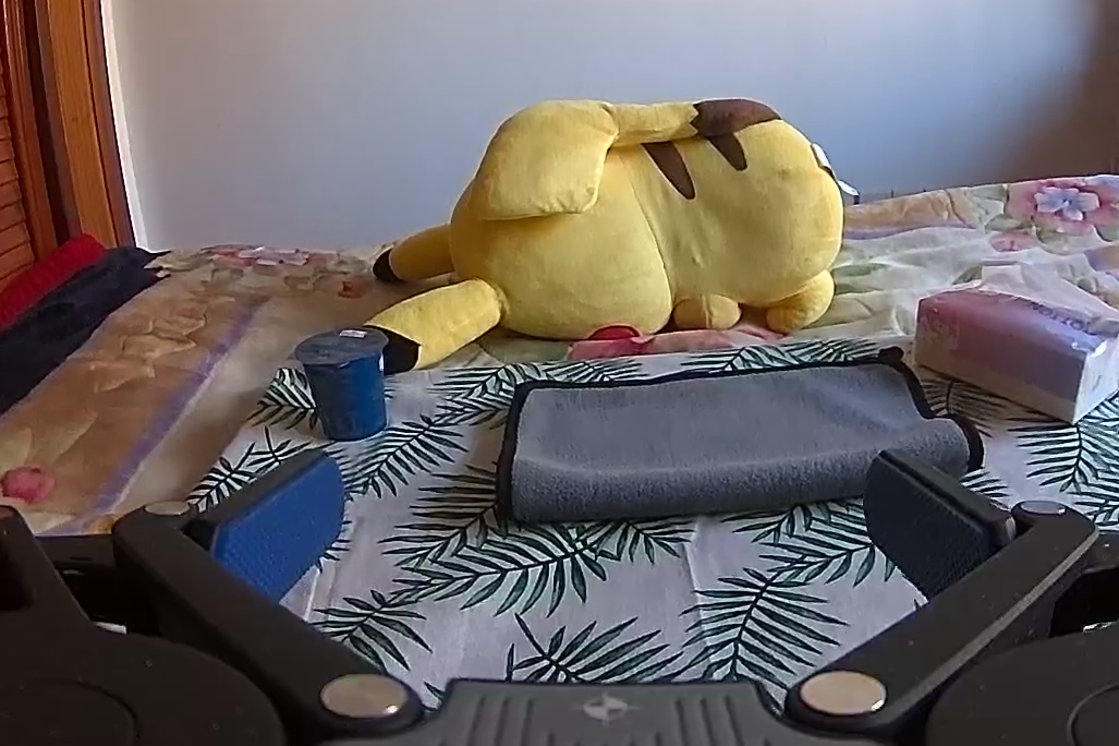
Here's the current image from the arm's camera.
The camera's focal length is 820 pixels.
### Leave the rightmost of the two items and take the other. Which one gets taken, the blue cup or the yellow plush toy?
The blue cup.

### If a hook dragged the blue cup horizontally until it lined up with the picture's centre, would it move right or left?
Right.

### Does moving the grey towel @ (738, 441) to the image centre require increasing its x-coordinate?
No.

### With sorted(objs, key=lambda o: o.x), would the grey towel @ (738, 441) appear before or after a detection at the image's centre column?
After.

